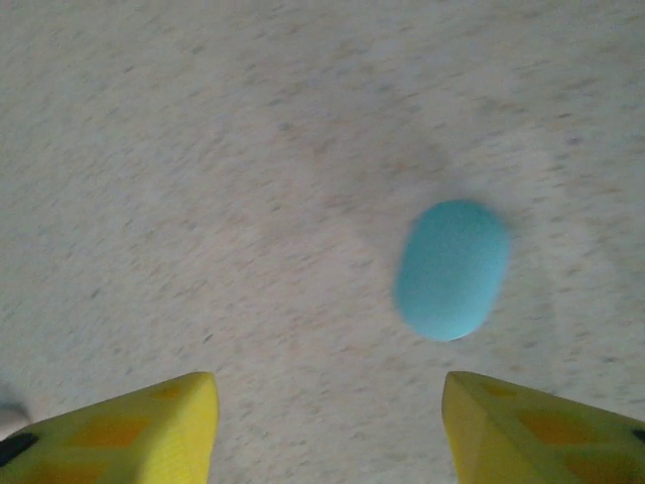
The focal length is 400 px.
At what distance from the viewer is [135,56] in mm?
258

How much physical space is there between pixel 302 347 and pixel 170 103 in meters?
0.171

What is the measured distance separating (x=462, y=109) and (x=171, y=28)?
187 millimetres

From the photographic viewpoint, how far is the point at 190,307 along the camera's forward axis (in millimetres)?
246

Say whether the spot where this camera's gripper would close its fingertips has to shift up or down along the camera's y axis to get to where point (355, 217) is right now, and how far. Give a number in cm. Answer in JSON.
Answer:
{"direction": "up", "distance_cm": 4.9}

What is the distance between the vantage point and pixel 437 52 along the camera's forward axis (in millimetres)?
183

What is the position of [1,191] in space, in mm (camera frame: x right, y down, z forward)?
(-265, -45, 321)

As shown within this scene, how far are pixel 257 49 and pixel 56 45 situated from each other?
7.01 inches

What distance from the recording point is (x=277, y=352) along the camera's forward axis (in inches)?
8.74

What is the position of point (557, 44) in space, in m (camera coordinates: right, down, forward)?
(0.098, -0.085, 0.164)

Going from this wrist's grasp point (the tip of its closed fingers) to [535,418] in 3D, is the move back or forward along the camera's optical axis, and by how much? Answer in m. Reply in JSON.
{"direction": "back", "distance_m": 0.024}

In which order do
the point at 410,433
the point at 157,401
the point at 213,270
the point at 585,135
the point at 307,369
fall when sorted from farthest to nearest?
the point at 213,270 → the point at 307,369 → the point at 410,433 → the point at 585,135 → the point at 157,401

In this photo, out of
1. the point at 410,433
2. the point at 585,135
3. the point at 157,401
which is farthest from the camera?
the point at 410,433

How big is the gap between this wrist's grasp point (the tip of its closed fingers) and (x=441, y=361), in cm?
11.0

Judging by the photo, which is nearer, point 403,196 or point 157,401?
point 157,401

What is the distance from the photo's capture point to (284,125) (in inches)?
8.50

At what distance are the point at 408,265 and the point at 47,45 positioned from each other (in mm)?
316

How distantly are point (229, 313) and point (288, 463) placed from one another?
0.091 metres

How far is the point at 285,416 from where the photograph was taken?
22.1 centimetres

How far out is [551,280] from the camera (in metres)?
0.168

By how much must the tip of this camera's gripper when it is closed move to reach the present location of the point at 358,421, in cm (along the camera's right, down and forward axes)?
(1.6, 5.7, 11.1)

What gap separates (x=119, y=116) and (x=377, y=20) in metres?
0.182

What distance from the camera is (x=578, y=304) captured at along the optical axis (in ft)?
0.538

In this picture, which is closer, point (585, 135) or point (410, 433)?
point (585, 135)

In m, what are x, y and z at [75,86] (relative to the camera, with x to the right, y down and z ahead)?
(-0.180, -0.116, 0.282)

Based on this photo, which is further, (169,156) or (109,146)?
(109,146)

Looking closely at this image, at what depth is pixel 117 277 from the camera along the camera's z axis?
0.270 metres
